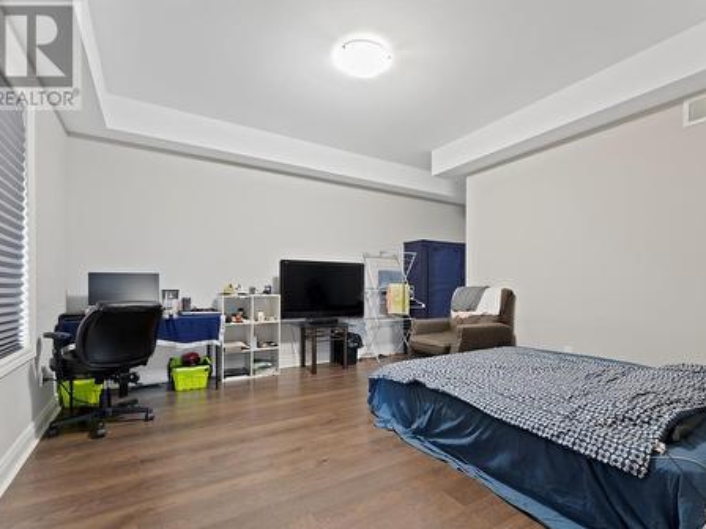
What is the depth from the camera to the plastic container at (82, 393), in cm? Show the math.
Edges: (57, 394), (101, 390)
Actual size across the view: about 37.2 cm
Size in the image = sqrt((101 - 57)^2 + (394 - 390)^2) = 44 px
Focal length: about 370 px
Distance from the camera = focal length * actual size / size in the image = 370 * 37.2 / 44 = 312.8 cm
